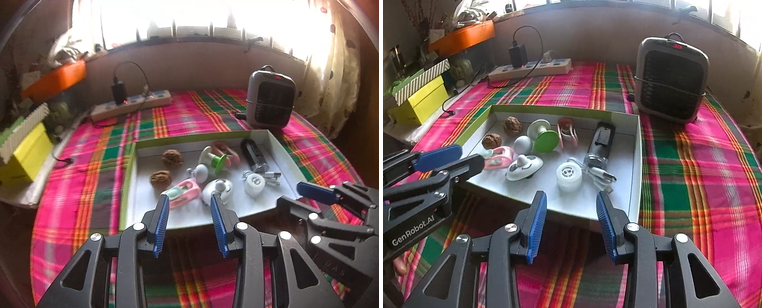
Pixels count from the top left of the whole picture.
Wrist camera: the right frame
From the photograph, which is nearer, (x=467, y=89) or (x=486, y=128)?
(x=486, y=128)

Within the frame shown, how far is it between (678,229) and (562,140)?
0.17 meters

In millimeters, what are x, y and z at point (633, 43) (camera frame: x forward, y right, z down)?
(419, 196, -350)

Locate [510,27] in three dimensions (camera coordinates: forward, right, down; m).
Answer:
(0.457, -0.230, -0.472)

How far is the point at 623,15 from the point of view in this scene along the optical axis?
0.36 metres

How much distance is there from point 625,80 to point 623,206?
12.77 inches

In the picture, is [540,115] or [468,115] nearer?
[540,115]

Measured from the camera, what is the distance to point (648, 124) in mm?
245

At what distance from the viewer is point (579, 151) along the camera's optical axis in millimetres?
213

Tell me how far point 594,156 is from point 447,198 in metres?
0.15

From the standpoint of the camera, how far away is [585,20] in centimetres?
40.3

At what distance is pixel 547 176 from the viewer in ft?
0.63

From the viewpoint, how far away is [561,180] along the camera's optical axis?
165 mm

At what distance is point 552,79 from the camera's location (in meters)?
0.39

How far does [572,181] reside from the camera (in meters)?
0.16

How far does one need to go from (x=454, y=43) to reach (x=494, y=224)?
1.871 feet

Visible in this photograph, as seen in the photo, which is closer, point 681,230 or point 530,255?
point 530,255

